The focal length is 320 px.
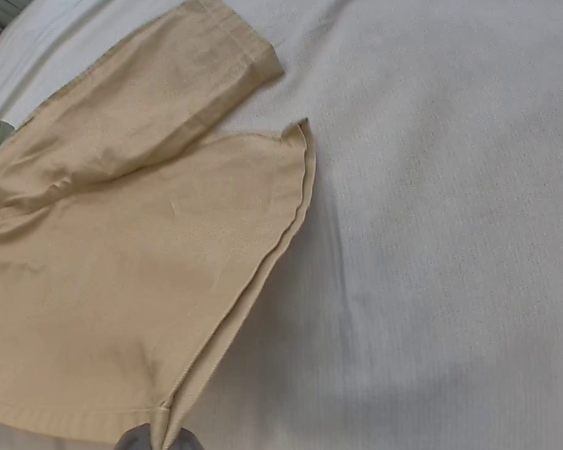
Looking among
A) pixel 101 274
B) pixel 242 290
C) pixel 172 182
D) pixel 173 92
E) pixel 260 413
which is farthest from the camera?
pixel 173 92

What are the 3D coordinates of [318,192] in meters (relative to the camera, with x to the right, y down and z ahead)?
(0.025, -0.022, 0.230)

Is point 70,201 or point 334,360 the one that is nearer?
point 334,360

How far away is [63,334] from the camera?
189mm

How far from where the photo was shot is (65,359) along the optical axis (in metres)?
0.174

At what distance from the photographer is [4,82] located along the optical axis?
597 millimetres

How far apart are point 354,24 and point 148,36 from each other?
25.4cm

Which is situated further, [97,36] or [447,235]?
[97,36]

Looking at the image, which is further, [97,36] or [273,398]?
[97,36]

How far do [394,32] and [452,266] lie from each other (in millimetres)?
194

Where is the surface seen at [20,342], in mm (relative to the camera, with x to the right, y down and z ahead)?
(-199, 93, 183)

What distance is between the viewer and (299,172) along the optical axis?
22.6 cm

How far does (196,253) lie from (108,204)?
4.84 inches

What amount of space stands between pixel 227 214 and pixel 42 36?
0.828m

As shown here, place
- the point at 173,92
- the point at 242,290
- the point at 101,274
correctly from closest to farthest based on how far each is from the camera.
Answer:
the point at 242,290, the point at 101,274, the point at 173,92

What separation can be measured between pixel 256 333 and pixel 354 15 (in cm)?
28.4

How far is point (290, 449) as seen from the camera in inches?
6.58

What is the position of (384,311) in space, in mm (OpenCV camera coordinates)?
(61, 48, 188)

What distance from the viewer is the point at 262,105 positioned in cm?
27.2

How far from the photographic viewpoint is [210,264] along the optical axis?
19.4cm

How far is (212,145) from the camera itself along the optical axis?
10.37 inches

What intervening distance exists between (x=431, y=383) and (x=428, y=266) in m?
0.064

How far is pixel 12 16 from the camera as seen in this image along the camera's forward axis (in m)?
0.892
